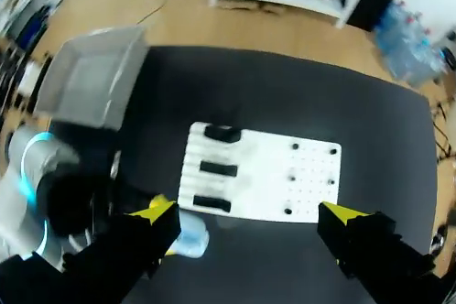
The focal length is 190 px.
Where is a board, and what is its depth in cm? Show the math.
Pixel: (277, 181)
Edge pixels: (253, 219), (267, 133)
Apparent size = √((267 - 253)² + (219 - 133)²) = 87 px
Physical size ≈ 15.9 cm
Distance from the camera = focal length × physical size / apparent size = 190 × 15.9 / 87 = 34.7 cm
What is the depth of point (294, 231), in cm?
32.7
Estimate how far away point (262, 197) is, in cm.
33.3
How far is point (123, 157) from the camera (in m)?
0.332
